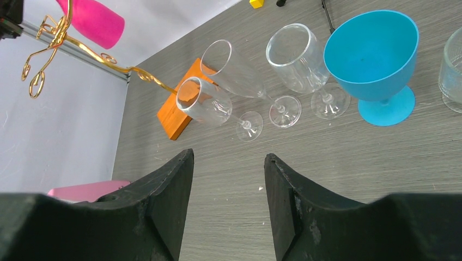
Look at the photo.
* **claw tip to the blue goblet distance:** 25 centimetres
